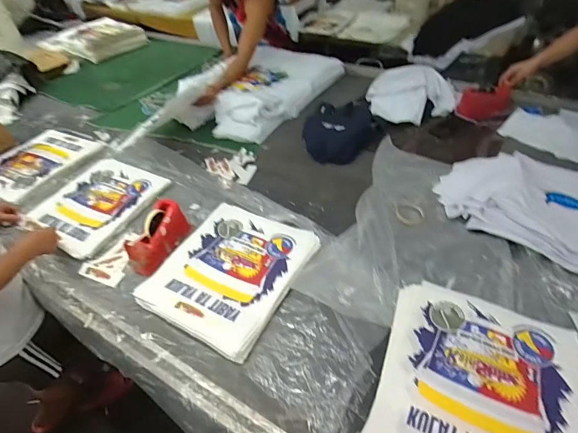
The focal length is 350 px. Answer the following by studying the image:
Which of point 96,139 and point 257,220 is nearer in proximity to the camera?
point 257,220

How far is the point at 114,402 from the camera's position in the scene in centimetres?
149.7

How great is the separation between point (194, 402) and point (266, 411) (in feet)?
0.49

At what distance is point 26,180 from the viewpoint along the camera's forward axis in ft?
4.35

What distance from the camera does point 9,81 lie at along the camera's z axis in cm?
187.5

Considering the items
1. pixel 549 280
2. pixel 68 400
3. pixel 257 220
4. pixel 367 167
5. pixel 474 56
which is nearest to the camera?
pixel 549 280

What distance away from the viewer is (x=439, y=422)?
623mm

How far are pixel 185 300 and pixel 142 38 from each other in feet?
7.22

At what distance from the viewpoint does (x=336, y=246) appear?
3.158 feet

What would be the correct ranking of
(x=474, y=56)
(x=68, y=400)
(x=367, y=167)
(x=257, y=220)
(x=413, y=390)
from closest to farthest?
(x=413, y=390), (x=257, y=220), (x=367, y=167), (x=68, y=400), (x=474, y=56)

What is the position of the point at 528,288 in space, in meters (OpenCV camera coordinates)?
(0.584, 0.176, 0.824)

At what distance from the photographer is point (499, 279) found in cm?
84.6

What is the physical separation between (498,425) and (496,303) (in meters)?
0.26

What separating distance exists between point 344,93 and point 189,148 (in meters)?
0.80

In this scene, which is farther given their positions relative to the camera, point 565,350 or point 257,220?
point 257,220

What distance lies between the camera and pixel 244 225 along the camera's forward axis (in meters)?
1.06

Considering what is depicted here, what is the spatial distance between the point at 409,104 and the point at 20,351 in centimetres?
160.1

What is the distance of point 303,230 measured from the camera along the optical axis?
1.02 meters

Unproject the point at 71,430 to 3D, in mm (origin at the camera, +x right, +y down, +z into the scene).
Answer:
(-880, 873, 1444)

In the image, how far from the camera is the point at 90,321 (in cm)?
86.2

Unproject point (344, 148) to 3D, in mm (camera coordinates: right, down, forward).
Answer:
(214, -260, 1312)

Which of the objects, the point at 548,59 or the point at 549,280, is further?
the point at 548,59

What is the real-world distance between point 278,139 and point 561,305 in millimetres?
1069
